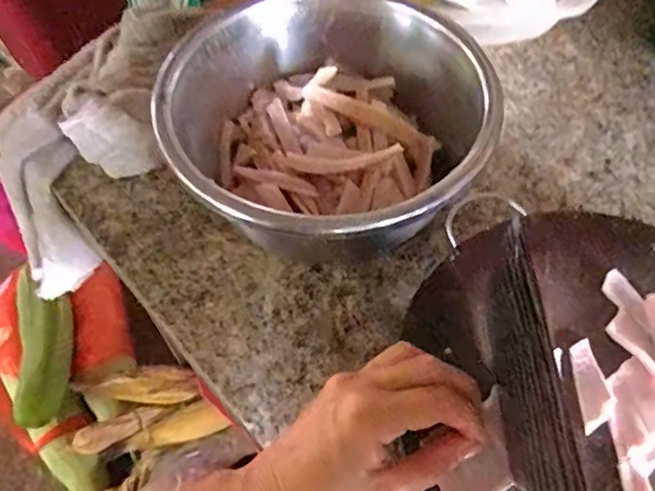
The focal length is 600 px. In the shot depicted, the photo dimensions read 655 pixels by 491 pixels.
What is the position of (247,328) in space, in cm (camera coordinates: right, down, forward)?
(-5.5, 5.7, 42.2)

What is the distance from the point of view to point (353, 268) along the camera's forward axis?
443 millimetres

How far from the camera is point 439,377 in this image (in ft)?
1.031

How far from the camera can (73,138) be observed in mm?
464

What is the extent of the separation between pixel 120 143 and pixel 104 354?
693mm

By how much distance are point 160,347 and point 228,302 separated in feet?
2.280

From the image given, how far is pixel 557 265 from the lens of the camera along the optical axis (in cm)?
39.8

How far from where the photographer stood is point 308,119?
0.454 meters

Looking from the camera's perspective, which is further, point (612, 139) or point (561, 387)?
point (612, 139)

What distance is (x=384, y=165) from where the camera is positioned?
42.4 centimetres

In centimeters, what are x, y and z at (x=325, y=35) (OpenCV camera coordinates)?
(-0.1, -17.2, 48.6)

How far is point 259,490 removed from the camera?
301 mm

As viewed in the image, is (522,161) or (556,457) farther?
(522,161)

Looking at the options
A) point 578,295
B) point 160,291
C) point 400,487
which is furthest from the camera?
point 160,291

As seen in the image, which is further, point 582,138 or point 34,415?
point 34,415

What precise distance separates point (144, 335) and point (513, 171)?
30.72 inches

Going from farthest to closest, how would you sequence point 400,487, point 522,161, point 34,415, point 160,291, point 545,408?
1. point 34,415
2. point 522,161
3. point 160,291
4. point 545,408
5. point 400,487

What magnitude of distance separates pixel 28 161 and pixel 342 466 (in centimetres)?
35.5

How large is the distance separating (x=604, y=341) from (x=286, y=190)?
0.240 m

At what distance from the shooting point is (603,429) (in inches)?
13.22

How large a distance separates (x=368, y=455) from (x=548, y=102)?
1.235ft

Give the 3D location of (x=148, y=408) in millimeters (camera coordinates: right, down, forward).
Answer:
(-284, 259, 978)

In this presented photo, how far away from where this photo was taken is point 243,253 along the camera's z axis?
45.7cm
